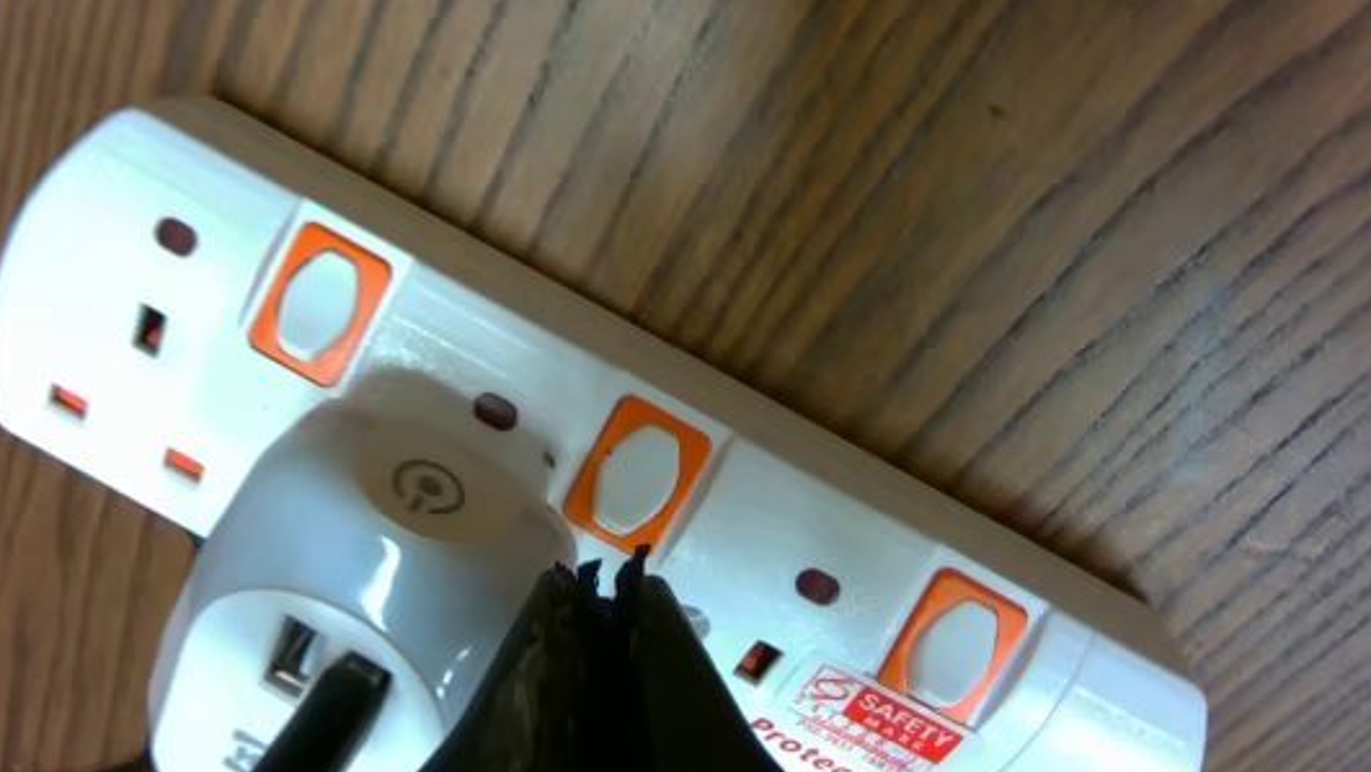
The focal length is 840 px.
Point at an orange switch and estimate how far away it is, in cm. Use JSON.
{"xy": [954, 651], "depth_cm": 12.5}
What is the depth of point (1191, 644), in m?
0.14
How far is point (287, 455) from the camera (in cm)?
10.2
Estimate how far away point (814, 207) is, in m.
0.13
